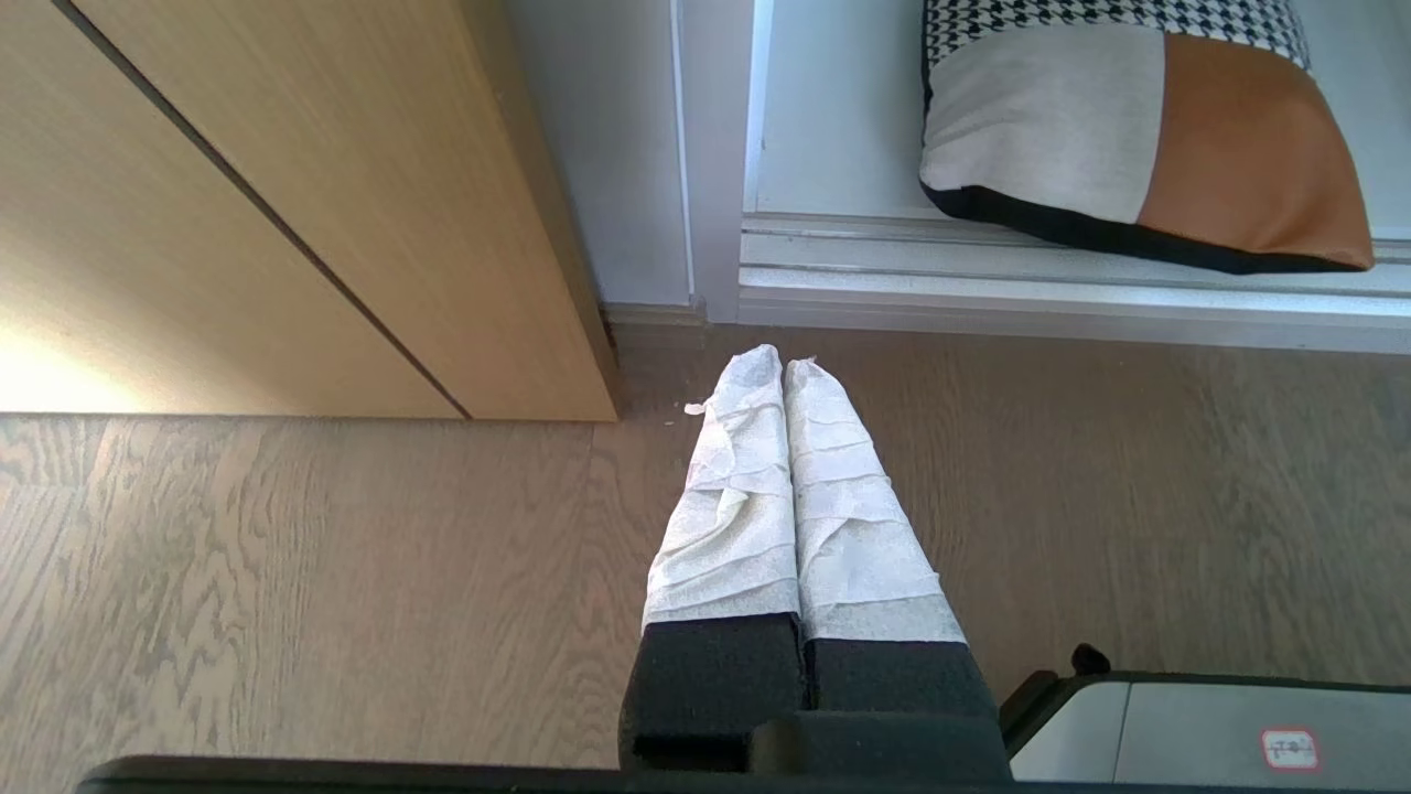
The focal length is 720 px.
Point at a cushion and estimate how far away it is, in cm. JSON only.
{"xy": [1133, 136], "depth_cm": 63.8}
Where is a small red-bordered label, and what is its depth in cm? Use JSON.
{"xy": [1291, 748], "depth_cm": 42.1}
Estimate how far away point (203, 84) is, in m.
0.313
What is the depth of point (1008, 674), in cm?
66.8
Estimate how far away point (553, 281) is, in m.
0.464
